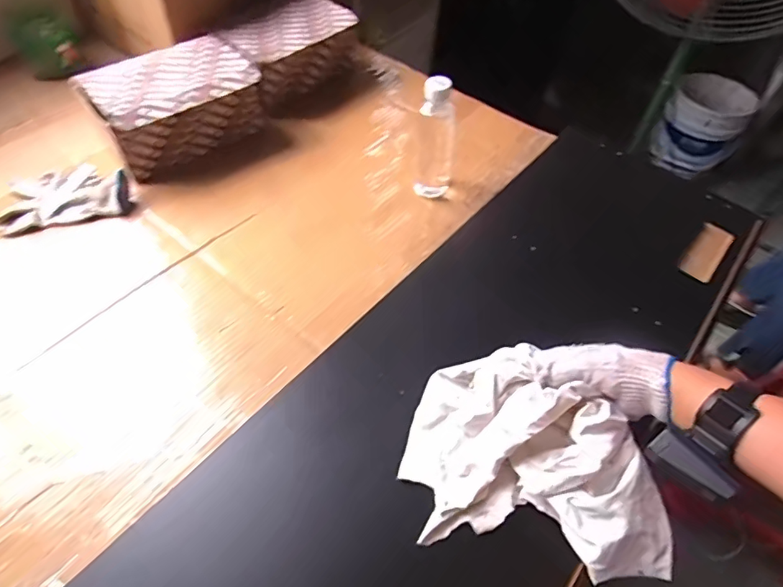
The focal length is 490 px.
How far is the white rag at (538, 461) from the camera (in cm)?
49.2
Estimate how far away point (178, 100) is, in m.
0.73
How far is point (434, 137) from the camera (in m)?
0.71
